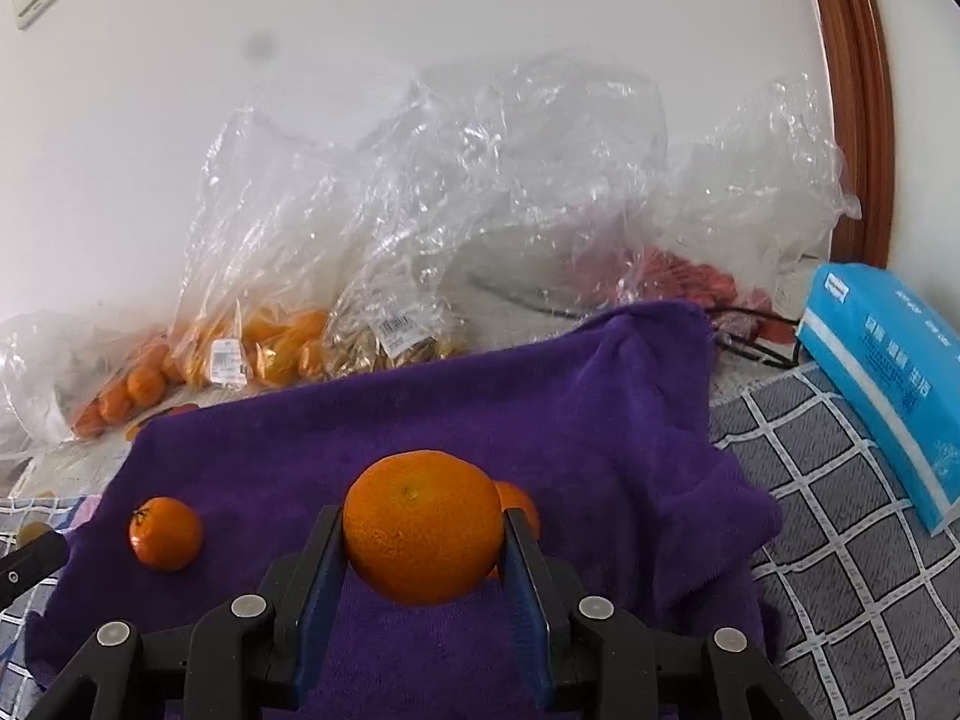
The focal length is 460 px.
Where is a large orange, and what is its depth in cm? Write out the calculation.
Pixel: (423, 525)
Edges: (344, 532), (503, 523)
Apparent size = sqrt((503 - 344)^2 + (532 - 523)^2) = 159 px
Real size ≈ 3.7 cm
Distance = focal length * real size / apparent size = 460 * 3.7 / 159 = 10.7 cm
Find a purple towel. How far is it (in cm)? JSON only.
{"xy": [489, 402], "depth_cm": 25.9}
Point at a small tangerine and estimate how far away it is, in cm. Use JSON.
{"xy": [165, 533], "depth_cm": 21.1}
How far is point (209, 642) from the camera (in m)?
0.062
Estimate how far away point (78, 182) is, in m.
0.352
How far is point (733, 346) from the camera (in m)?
0.239
